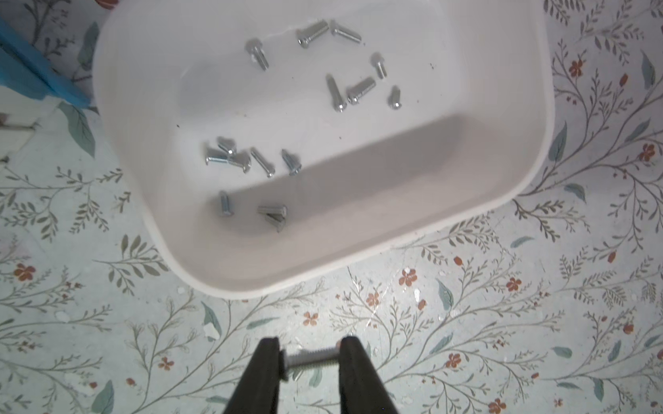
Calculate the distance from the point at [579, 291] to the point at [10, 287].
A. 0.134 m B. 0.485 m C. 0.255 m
B
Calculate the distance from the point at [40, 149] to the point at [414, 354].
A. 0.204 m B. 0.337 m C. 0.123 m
B
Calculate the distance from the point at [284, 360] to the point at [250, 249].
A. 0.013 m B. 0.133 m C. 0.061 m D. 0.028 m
B
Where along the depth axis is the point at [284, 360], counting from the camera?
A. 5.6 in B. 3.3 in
B
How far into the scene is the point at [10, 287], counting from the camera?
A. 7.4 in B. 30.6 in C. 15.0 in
A
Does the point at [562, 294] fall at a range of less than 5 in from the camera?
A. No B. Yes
A
